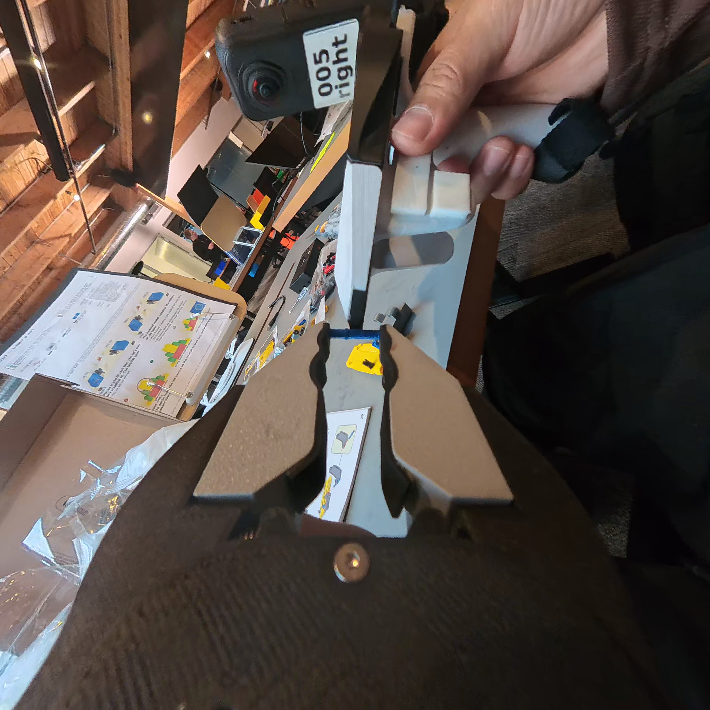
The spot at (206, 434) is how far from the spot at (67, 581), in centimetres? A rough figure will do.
Approximately 41 centimeters.
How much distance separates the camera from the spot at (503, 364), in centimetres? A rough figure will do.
Approximately 31 centimeters.
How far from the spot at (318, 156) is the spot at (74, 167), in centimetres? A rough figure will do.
Approximately 604 centimeters.
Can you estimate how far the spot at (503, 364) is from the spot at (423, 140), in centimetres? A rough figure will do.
Approximately 25 centimeters.
